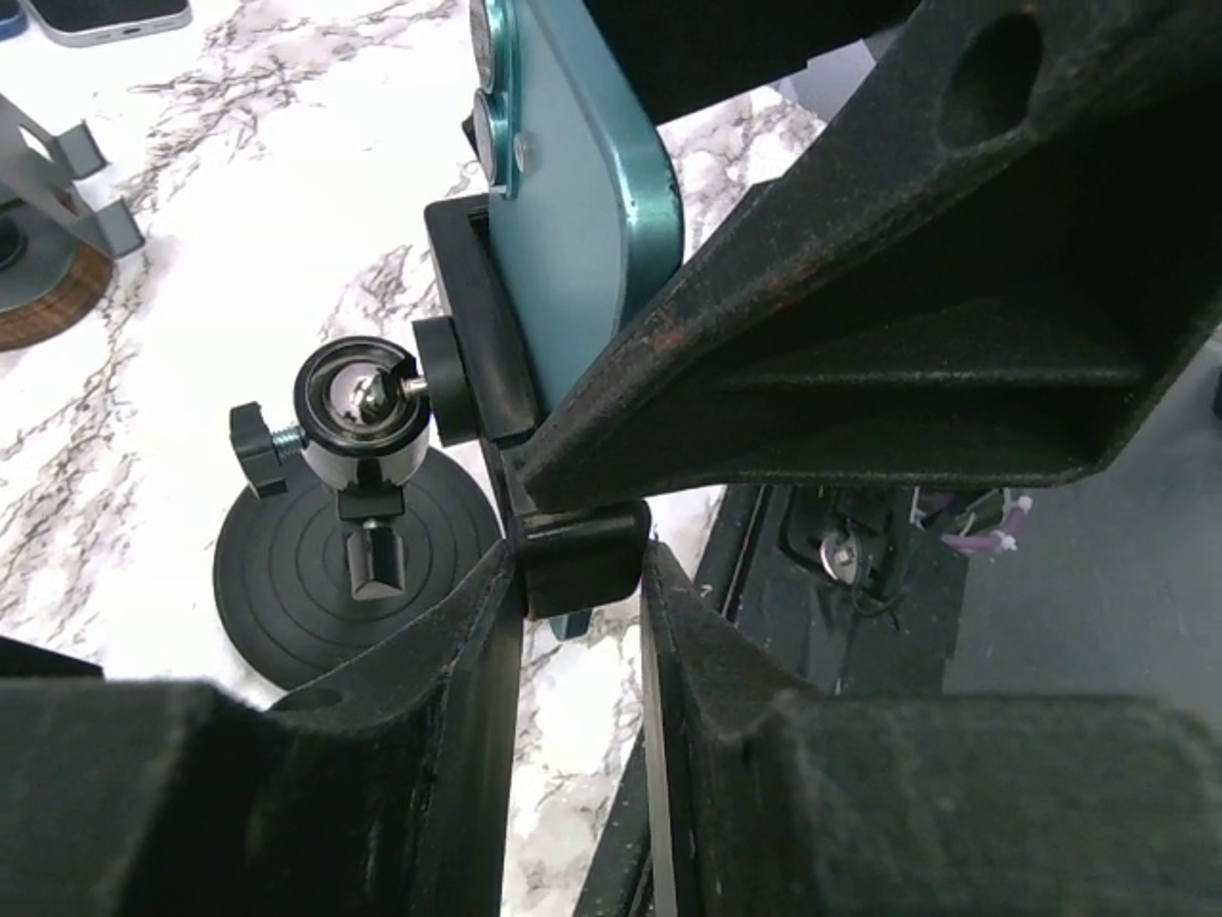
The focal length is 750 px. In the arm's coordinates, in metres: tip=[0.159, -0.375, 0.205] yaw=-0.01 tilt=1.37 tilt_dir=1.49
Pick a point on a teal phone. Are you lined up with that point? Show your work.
Teal phone: pixel (583, 199)
Where the gripper would land if lowered vertically: (584, 561)
Offset right in the picture ≈ -0.021 m
Offset up in the picture ≈ 0.021 m
Picture right, in the arm's axes = (cos(yaw), sin(yaw)) = (cos(-0.01), sin(-0.01)) = (1.000, -0.010)
Picture up, in the arm's axes = (-sin(yaw), cos(yaw)) = (0.010, 1.000)
Move = offset right × picture right + offset up × picture up = -0.021 × (1.000, -0.010) + 0.021 × (0.010, 1.000) = (-0.021, 0.021) m
Target = tip + move = (0.159, -0.375) + (-0.021, 0.021) = (0.138, -0.354) m
Distance to move = √((-0.021)² + 0.021²) = 0.030 m
Lined up (within 0.02 m)? 0.030 ≥ 0.02, so no
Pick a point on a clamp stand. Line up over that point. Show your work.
Clamp stand: pixel (358, 526)
Where the gripper would land if lowered vertically: (584, 561)
Offset right in the picture ≈ -0.044 m
Offset up in the picture ≈ 0.014 m
Picture right, in the arm's axes = (cos(yaw), sin(yaw)) = (cos(-0.01), sin(-0.01)) = (1.000, -0.010)
Picture up, in the arm's axes = (-sin(yaw), cos(yaw)) = (0.010, 1.000)
Move = offset right × picture right + offset up × picture up = -0.044 × (1.000, -0.010) + 0.014 × (0.010, 1.000) = (-0.044, 0.014) m
Target = tip + move = (0.159, -0.375) + (-0.044, 0.014) = (0.115, -0.361) m
Distance to move = √((-0.044)² + 0.014²) = 0.046 m
Already lined up (within 0.02 m)? 0.046 ≥ 0.02, so no
